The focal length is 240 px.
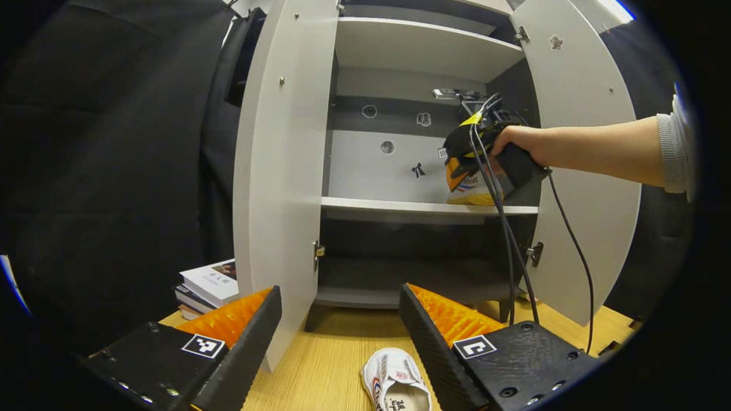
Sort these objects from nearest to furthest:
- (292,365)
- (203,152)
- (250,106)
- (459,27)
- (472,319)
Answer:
1. (472,319)
2. (250,106)
3. (292,365)
4. (459,27)
5. (203,152)

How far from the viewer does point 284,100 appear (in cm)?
17.5

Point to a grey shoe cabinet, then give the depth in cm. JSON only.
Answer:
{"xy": [424, 48], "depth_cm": 42.8}

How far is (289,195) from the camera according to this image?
22.1cm

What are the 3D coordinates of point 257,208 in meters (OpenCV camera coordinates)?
(-0.075, 0.003, 0.155)

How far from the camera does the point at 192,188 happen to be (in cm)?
63.9

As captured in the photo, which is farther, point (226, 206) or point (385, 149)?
point (226, 206)

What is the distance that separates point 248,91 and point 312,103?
0.14 metres

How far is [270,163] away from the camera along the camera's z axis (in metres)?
0.17

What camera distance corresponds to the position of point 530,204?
40.5cm

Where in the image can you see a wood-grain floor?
(313, 385)

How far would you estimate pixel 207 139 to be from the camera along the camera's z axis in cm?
70.4

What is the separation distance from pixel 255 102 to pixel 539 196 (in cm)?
48.2

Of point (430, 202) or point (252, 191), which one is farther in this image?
point (430, 202)

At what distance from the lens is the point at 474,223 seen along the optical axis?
0.65 m

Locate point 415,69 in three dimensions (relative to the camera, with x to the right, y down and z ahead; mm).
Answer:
(147, -423, 557)

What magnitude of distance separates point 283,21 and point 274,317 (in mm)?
251

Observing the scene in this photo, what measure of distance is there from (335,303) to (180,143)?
2.286 ft

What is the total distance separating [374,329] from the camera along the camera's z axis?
46.4 centimetres
